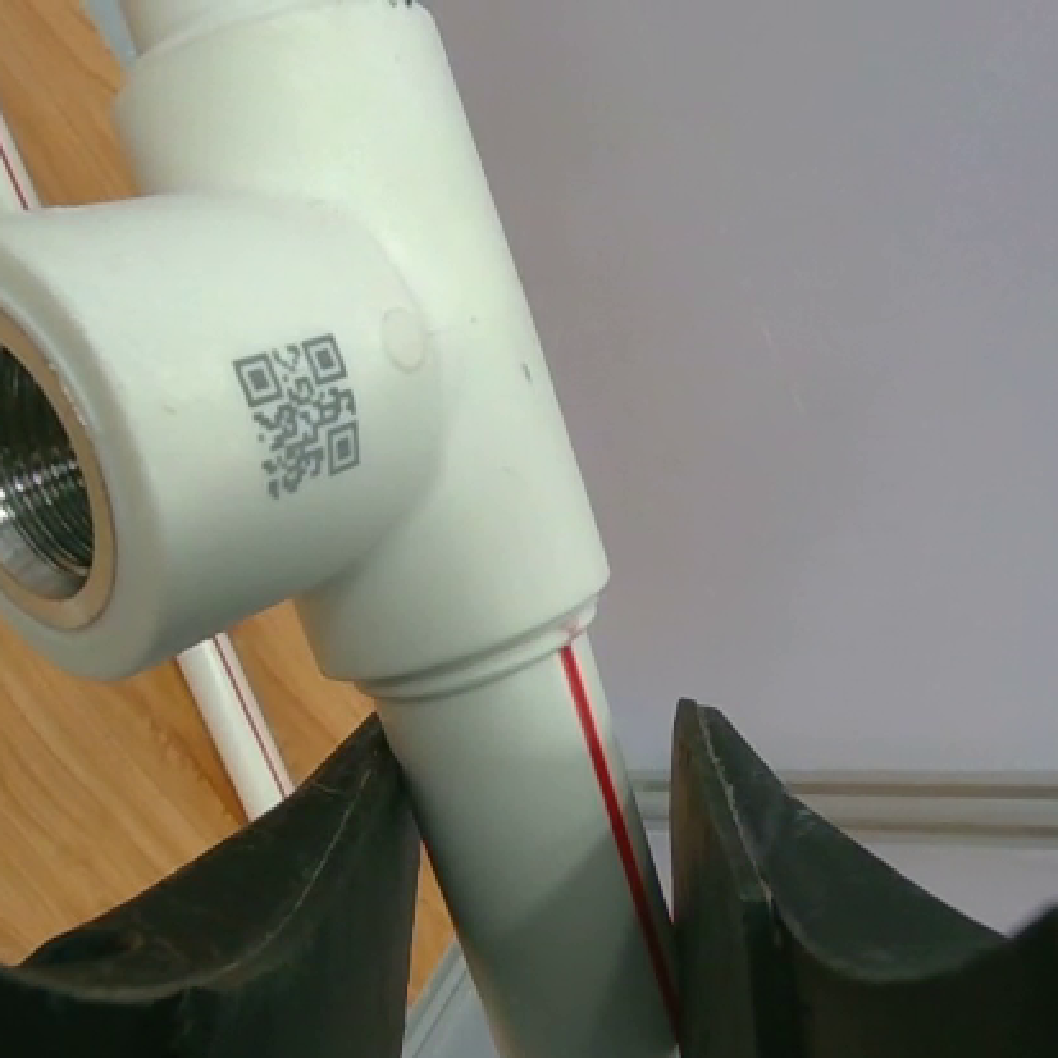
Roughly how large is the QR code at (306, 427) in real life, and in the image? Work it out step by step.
True size ~ 1.1 cm
Edges: (284, 348), (319, 474)
Size in pixels = sqrt((319 - 284)**2 + (474 - 348)**2) = 131 px
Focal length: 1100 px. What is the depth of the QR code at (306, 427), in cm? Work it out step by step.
Depth = focal length * true size / size in pixels = 1100 * 1.1 / 131 = 9.2 cm
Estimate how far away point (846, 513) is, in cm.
54.1
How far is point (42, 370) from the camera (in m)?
0.084
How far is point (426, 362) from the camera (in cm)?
10.2
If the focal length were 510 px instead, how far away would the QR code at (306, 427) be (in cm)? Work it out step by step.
Depth = focal length * true size / size in pixels = 510 * 1.1 / 131 = 4.3 cm
